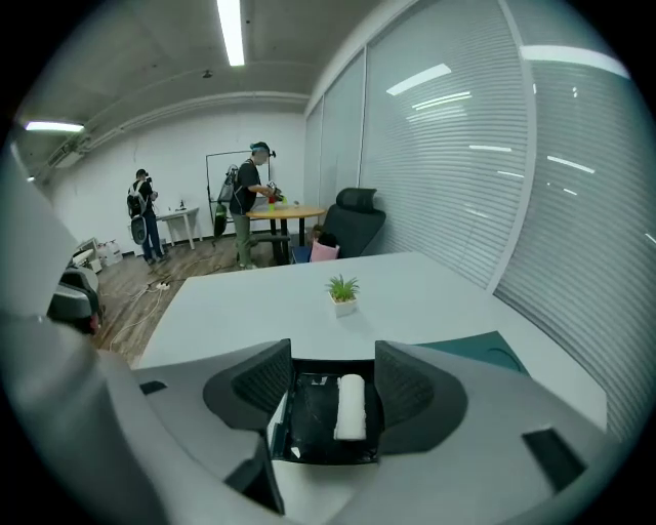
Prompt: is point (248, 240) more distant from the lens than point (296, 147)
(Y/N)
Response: N

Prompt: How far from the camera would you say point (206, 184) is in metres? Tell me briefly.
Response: About 2.55 m from the camera.

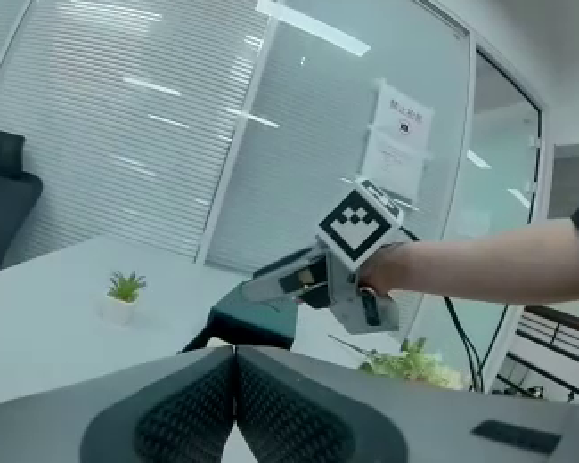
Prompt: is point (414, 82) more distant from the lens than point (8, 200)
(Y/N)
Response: Y

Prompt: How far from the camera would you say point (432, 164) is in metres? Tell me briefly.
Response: About 1.29 m from the camera.

